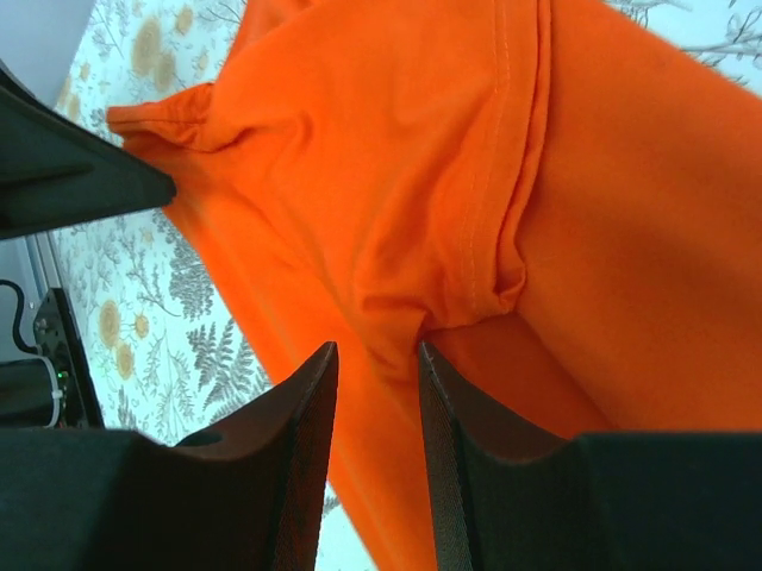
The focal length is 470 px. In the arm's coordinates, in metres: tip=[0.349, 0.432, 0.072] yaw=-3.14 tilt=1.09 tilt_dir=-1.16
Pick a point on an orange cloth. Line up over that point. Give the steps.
Orange cloth: pixel (506, 181)
Spot straight below the gripper: (434, 347)
Offset right in the image ~ 0.032 m
Offset up in the image ~ 0.057 m
Image right, in the arm's axes = (cos(yaw), sin(yaw)) = (cos(-3.14), sin(-3.14)) = (-1.000, -0.002)
Image up, in the arm's axes = (-sin(yaw), cos(yaw)) = (0.002, -1.000)
Move = offset right * image right + offset up * image up = 0.032 * (-1.000, -0.002) + 0.057 * (0.002, -1.000) = (-0.032, -0.057) m
Target = tip + move = (0.349, 0.432) + (-0.032, -0.057) = (0.317, 0.375) m
Distance to move = sqrt((-0.032)**2 + (-0.057)**2) = 0.065 m
Lined up already (within 0.02 m)? 0.065 >= 0.02, so no
